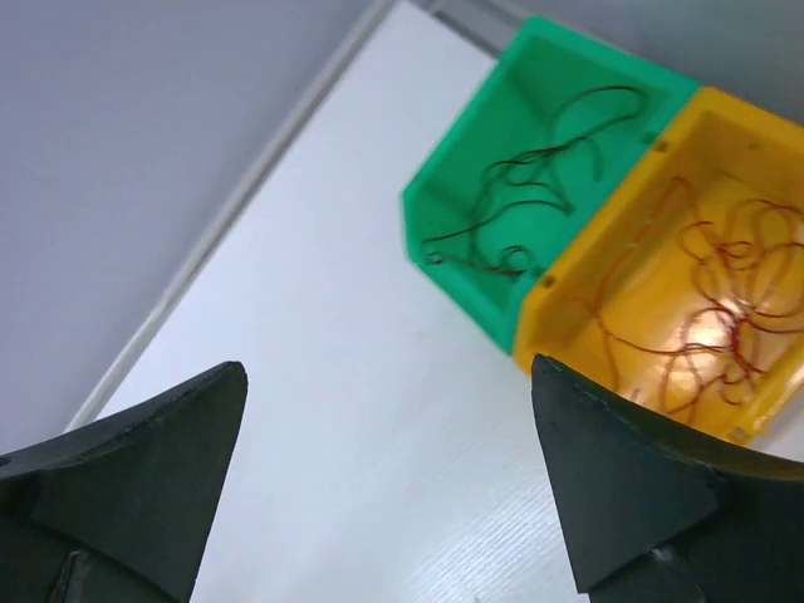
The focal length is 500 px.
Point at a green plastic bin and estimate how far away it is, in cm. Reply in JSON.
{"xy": [490, 222], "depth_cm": 38.0}
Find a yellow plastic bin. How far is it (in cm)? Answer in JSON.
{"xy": [671, 302], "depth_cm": 30.0}
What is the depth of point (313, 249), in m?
0.495
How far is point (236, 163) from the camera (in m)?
0.586
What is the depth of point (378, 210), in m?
0.454
